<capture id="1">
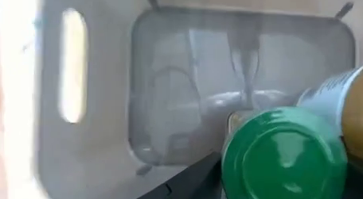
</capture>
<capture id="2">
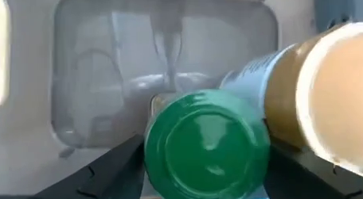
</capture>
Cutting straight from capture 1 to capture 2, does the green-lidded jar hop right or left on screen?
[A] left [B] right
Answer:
A
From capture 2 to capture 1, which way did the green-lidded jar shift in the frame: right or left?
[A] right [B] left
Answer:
A
